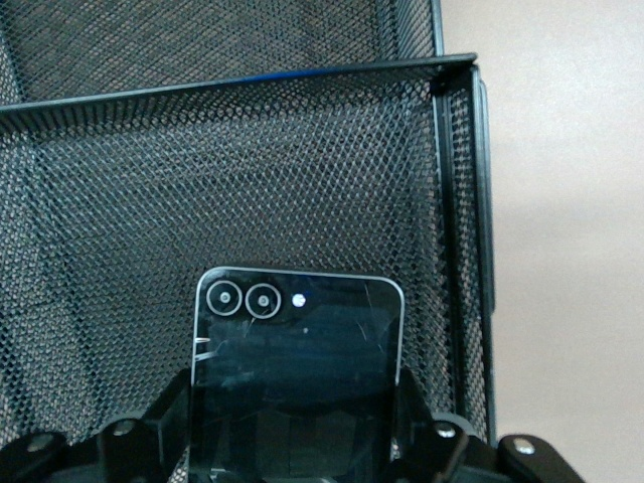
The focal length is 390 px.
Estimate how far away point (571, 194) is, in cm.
27.0
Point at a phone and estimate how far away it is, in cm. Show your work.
Position in the image: (296, 349)
Edge pixels: (192, 373), (395, 384)
Apparent size = sqrt((395 - 192)**2 + (384 - 373)**2) = 203 px
Real size ~ 7.4 cm
Distance = focal length * real size / apparent size = 390 * 7.4 / 203 = 14.2 cm
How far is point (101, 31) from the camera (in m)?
0.247
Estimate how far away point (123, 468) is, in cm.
9.2
